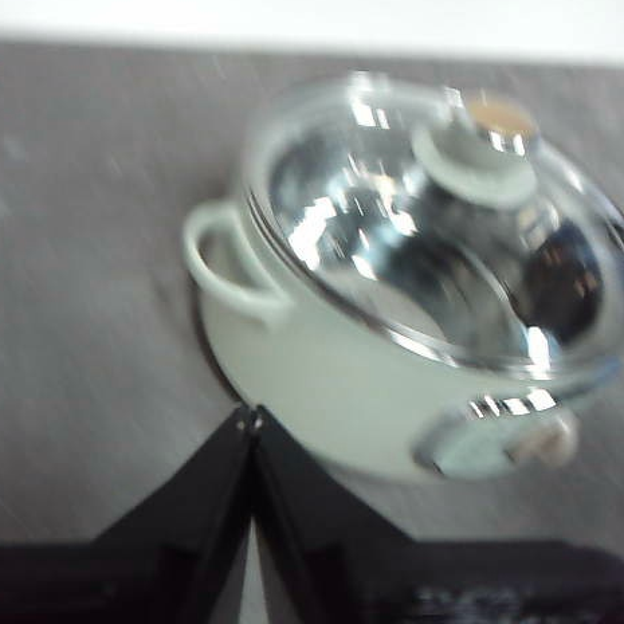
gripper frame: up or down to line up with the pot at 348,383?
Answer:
The gripper should go down.
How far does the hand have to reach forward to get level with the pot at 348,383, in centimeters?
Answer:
Close to 16.4 centimeters.
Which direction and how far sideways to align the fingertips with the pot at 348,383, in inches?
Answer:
About 1.9 inches right.
